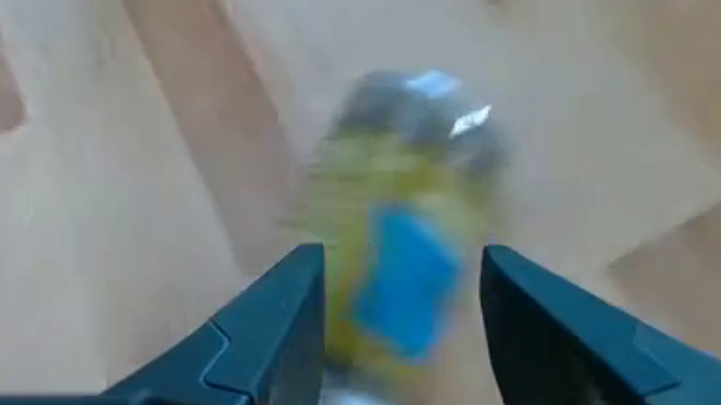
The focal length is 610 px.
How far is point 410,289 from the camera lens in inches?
5.09

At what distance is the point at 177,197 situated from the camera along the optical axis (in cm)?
18.3

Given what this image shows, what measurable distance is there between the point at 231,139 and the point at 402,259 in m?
0.08

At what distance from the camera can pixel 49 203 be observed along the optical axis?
7.36 inches

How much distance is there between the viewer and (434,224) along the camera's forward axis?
13.4cm

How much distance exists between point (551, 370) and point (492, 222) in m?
0.09

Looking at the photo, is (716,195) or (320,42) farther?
(320,42)

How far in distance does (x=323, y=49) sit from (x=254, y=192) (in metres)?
0.05

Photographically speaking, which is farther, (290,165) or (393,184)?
(290,165)

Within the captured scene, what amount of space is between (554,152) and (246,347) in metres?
0.13

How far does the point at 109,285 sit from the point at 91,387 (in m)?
0.03

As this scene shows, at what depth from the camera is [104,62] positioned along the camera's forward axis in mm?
202

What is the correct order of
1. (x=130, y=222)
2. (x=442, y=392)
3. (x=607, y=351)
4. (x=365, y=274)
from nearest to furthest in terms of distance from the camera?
(x=607, y=351), (x=365, y=274), (x=442, y=392), (x=130, y=222)

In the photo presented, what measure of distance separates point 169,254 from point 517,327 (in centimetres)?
11.8

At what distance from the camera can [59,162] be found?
19.1cm

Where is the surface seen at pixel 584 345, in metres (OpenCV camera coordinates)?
(0.025, 0.016, 0.070)

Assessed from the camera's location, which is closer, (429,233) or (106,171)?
(429,233)

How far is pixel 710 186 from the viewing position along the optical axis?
16.7cm

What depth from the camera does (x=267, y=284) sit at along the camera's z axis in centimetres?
8.8

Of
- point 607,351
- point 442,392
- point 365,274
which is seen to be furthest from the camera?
point 442,392

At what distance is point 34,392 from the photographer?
6.65 inches

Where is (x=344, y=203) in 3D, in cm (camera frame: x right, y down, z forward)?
(-0.3, 0.0, 13.3)

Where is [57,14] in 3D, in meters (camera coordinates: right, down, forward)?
(-0.108, -0.067, 0.211)
